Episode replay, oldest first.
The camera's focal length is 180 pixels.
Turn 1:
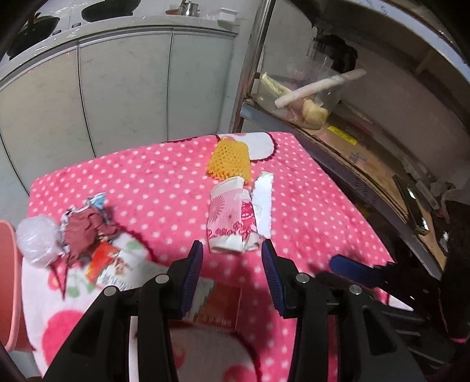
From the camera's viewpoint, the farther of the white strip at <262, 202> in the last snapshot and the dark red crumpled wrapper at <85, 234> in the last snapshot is the white strip.
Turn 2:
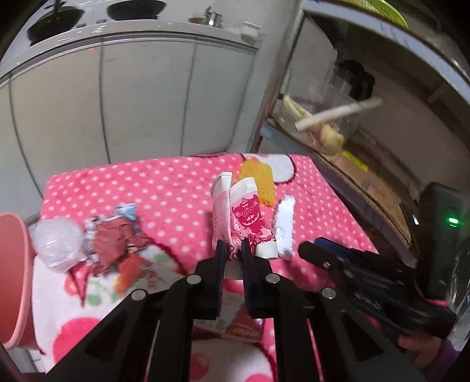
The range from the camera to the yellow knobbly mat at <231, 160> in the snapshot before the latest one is 25.7 cm.
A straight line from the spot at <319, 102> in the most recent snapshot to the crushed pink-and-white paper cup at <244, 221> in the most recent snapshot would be 42.0 cm long.
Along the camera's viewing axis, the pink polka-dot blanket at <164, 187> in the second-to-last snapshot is 22.0 cm out.
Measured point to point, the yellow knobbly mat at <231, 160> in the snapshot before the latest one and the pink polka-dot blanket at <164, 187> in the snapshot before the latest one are 10.1 cm apart.
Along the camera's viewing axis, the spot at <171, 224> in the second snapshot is 20.5 cm out.
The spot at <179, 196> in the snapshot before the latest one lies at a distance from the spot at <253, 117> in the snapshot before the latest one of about 32.8 cm.
